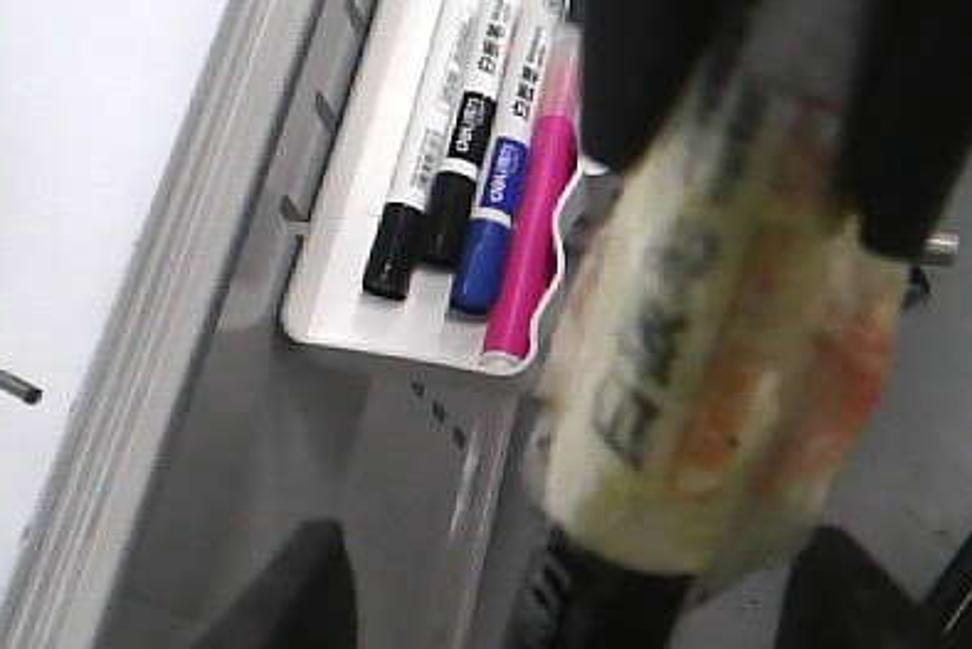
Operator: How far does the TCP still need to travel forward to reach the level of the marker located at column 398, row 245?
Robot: That'd be 11.5 in.
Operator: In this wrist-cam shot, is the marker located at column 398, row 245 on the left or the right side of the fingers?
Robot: From what I can see, left.
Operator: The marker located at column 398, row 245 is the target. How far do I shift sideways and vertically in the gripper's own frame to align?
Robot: Go 2.1 in to the left and 2.6 in down.
